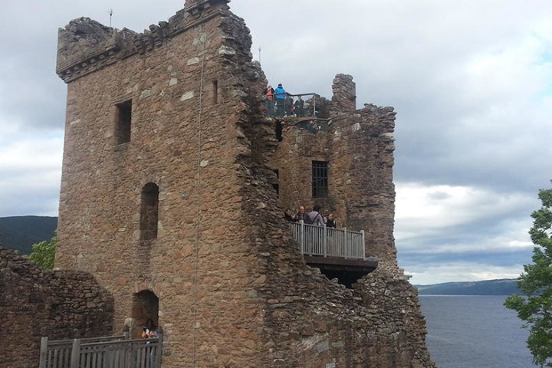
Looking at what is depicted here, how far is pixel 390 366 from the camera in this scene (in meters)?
13.8

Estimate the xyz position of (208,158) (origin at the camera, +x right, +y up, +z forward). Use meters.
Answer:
(-1.60, 0.61, 13.06)

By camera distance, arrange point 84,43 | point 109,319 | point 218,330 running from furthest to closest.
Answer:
point 84,43 > point 109,319 > point 218,330

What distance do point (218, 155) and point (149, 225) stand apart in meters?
3.37

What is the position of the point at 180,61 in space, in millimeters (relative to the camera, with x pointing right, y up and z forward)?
(-2482, 3179, 14391)

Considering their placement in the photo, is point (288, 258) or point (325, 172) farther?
point (325, 172)

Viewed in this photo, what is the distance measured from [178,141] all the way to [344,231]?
17.5ft

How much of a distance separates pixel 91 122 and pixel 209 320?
7.99m

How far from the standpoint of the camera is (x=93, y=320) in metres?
14.6

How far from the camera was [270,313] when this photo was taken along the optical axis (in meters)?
11.4

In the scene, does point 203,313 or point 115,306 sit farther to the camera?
point 115,306

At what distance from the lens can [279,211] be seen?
12547 millimetres

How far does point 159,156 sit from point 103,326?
4791mm

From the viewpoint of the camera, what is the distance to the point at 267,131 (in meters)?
13.5

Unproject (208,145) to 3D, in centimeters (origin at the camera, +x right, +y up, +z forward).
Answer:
(-159, 92, 1313)

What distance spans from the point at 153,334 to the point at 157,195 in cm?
366

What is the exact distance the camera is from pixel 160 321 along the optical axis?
13391 mm

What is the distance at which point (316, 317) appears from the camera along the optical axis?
39.7 ft

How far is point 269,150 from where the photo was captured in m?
13.6

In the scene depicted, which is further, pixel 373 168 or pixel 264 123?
pixel 373 168

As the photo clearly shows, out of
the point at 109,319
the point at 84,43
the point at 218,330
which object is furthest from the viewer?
the point at 84,43

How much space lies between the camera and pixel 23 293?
1326 centimetres

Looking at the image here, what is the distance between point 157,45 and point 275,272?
7316mm
